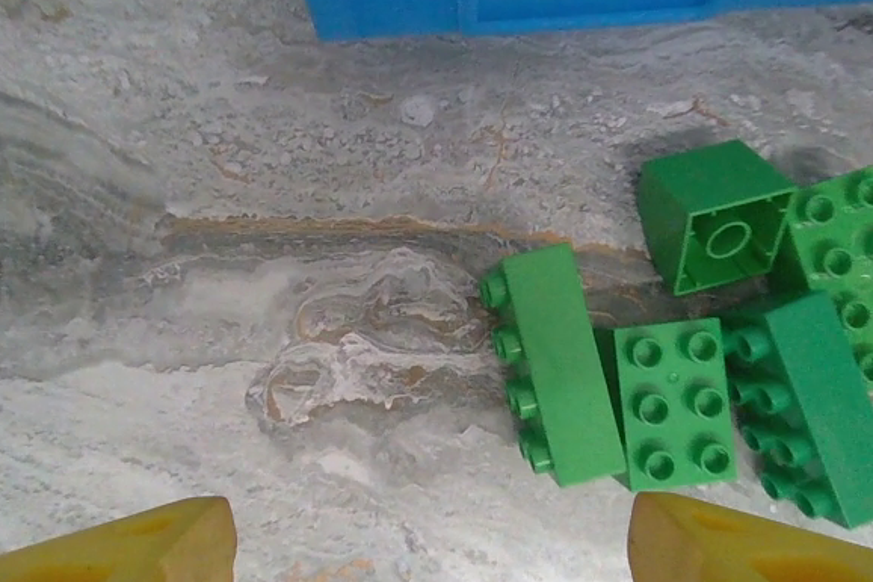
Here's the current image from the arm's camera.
(1) Which direction, right or left, takes the gripper farther from the green brick at <808, 417>?
Solution: left
(2) As seen in the picture, which way should the gripper move horizontally to make room between itself and the green lego at <713, 201>?
Solution: left
(3) Toward the green brick at <808, 417> in the image: is the green lego at <713, 201> moved up or down?
Solution: down
